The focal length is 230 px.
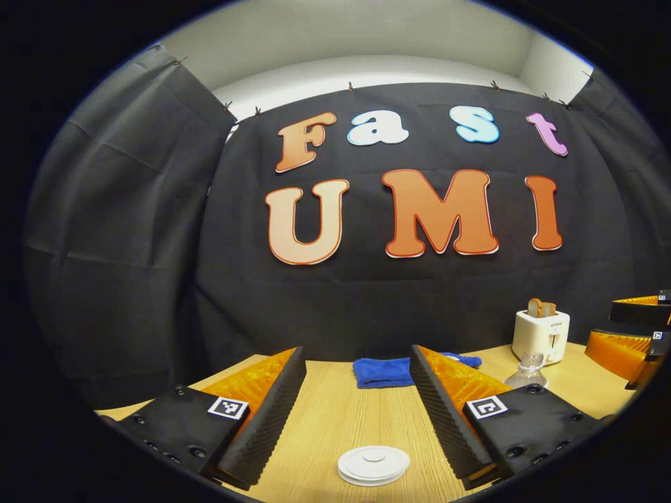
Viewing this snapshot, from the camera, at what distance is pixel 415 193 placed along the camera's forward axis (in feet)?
2.225

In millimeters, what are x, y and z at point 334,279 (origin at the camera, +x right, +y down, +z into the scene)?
(-4, 101, 719)

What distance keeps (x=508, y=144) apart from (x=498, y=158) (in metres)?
0.113

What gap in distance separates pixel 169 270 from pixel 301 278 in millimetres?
483

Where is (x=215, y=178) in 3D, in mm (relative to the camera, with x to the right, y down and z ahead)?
(-566, -383, 887)

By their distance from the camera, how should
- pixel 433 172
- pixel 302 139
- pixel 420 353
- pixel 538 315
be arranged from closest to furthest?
pixel 420 353, pixel 538 315, pixel 433 172, pixel 302 139

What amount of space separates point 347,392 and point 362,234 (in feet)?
1.768

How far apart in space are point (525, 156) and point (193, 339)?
1486mm

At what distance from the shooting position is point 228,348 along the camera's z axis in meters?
0.782

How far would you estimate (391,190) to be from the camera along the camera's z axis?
0.703 meters

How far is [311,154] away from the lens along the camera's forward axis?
823 mm

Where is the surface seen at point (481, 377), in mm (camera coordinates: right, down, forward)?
(72, 73, 78)

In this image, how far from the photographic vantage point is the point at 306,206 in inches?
31.15

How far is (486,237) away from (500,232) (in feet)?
0.187

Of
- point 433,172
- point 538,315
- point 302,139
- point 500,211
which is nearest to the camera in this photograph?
point 538,315

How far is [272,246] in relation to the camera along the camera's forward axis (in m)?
0.801

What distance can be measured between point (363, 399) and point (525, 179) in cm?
94.0

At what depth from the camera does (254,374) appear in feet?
0.327

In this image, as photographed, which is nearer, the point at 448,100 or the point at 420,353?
the point at 420,353

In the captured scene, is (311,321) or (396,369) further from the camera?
(311,321)

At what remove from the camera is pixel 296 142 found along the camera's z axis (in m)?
0.861

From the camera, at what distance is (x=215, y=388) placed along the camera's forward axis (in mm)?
77

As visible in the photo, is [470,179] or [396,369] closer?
[396,369]
